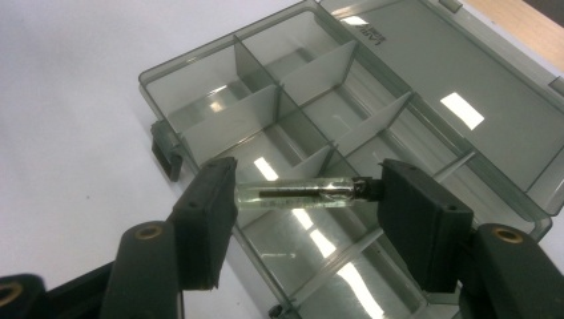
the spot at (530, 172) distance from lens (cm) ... 19
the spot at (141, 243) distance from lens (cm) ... 6
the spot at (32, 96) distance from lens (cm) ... 20
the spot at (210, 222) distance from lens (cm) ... 7
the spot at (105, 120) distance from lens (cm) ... 19
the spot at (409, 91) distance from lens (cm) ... 17
